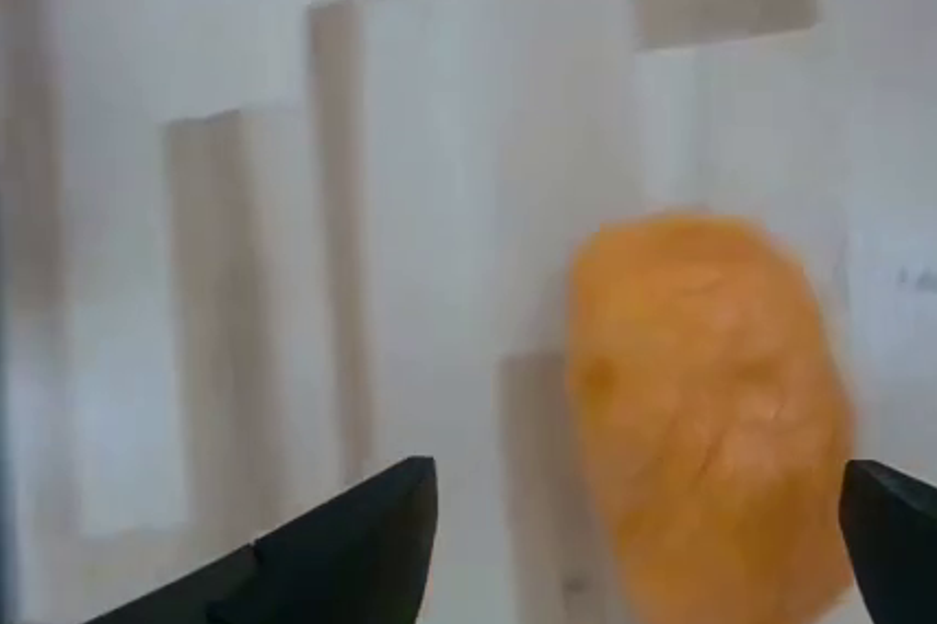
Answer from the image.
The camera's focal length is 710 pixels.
Compared with the jaws, is the orange fruit on the left or the right?
A: right
B: left
A
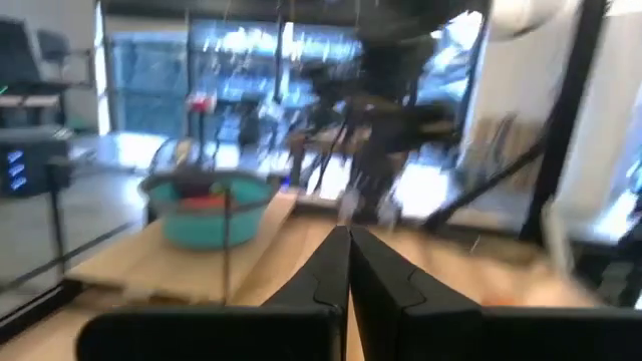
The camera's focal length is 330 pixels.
Compared with the jaws, is the blue bowl at [206, 205] on the left or the right?
A: left
B: right
A
